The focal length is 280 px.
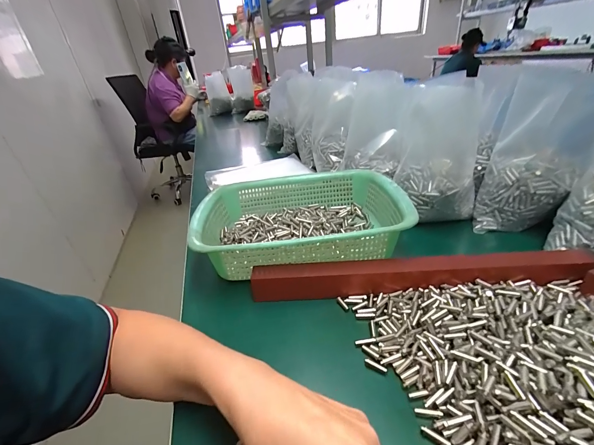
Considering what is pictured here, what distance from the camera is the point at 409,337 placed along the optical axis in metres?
0.28

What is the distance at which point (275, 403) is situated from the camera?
6.80 inches

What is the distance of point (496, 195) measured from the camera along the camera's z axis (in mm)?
439

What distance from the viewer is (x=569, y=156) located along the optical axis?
400 mm

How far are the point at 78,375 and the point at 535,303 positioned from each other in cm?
42.2

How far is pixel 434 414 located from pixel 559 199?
0.36 m

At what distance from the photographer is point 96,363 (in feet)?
0.80

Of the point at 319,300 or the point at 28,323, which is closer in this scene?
the point at 28,323

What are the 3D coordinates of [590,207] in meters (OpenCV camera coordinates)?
(0.354, -0.018, 0.343)

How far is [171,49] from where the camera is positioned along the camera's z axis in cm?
201.9

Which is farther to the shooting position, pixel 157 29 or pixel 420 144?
pixel 157 29

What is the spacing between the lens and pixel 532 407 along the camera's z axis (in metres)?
0.20

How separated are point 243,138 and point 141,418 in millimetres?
1278

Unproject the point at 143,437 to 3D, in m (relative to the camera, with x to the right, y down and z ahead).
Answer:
(-0.247, 0.347, 0.459)

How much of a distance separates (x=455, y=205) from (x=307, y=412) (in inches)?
15.38

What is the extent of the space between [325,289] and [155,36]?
2730 millimetres

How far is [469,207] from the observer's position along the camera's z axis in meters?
0.47

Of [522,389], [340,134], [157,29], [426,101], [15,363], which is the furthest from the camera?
[157,29]

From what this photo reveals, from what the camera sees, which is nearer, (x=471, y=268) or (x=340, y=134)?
(x=471, y=268)

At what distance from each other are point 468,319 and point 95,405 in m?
0.35

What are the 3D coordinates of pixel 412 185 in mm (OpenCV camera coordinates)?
(187, -60, 458)

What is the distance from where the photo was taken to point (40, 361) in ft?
0.64

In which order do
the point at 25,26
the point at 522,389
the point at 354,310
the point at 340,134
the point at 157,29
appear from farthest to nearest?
1. the point at 157,29
2. the point at 25,26
3. the point at 340,134
4. the point at 354,310
5. the point at 522,389
